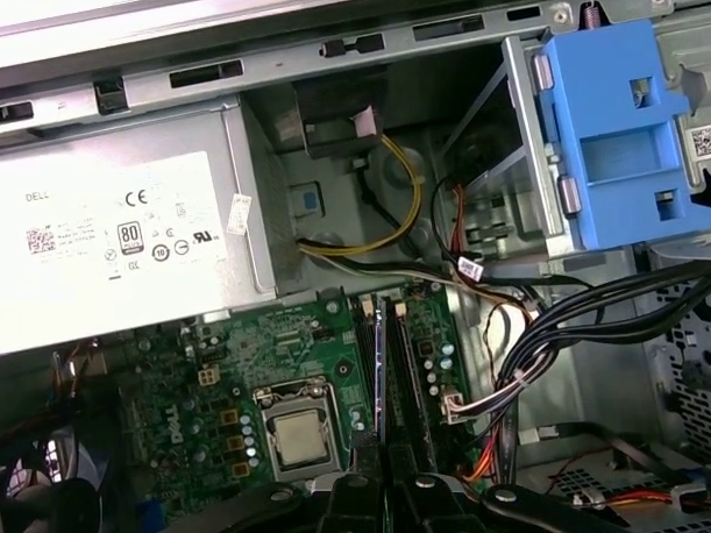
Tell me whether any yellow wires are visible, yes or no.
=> Yes, yellow wires are visible.
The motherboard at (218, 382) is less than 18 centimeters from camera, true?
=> No
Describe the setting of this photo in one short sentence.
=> It is the inside of an opened desktop computer case.
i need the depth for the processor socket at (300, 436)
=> 30.9 centimeters
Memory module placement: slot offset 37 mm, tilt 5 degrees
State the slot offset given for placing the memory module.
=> 37 mm
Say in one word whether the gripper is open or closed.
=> Closed
